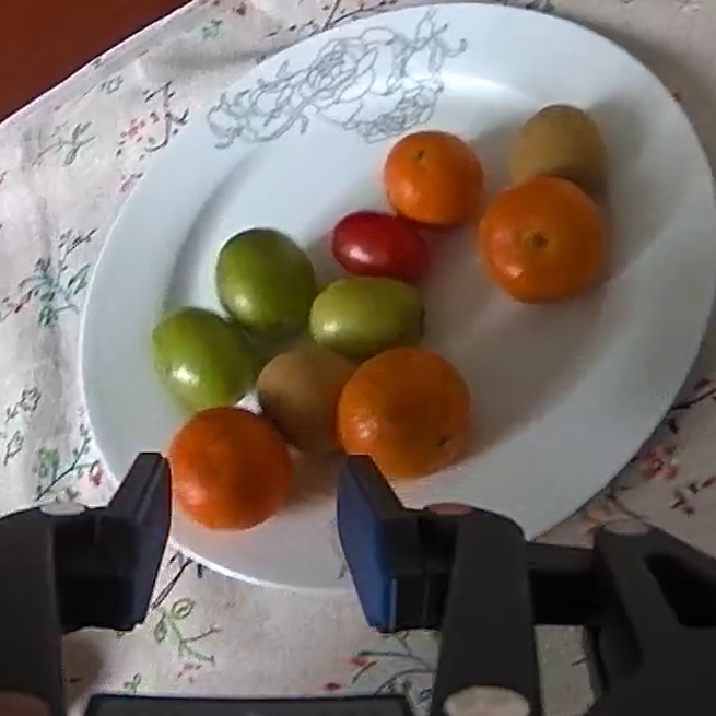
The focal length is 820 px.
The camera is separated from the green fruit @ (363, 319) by 0.212 m.
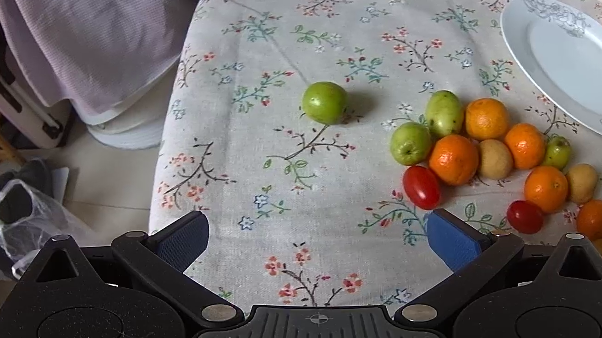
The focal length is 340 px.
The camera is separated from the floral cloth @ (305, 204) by 0.206 m.
